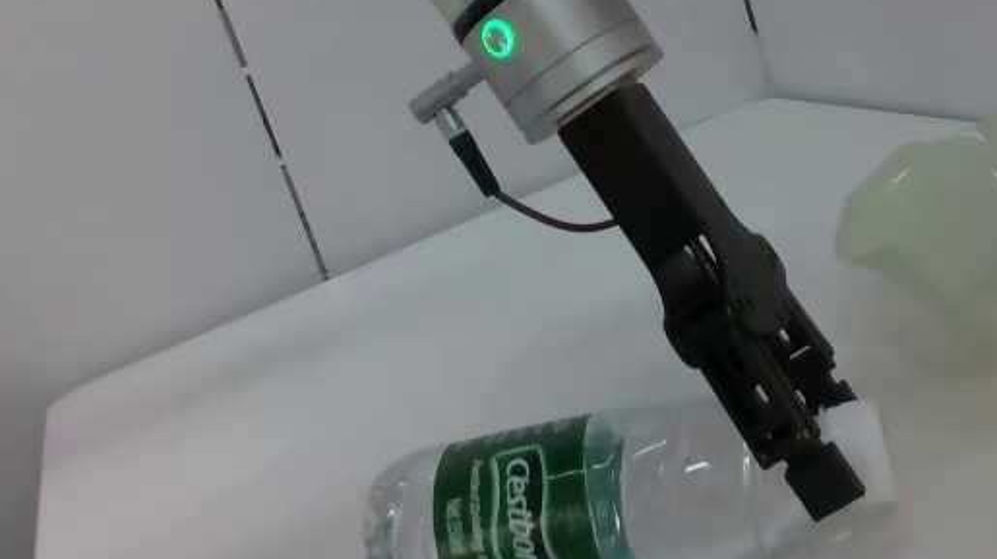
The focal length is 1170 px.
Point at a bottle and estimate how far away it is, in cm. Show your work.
Pixel: (653, 492)
Endpoints: (370, 490), (893, 490)
Size in the image = 893 - 370 = 523 px
Actual size ≈ 17.8 cm
Distance = focal length · actual size / size in the image = 1170 · 17.8 / 523 = 39.8 cm
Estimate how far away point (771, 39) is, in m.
0.994
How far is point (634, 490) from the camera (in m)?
0.374
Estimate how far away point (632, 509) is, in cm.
37.1
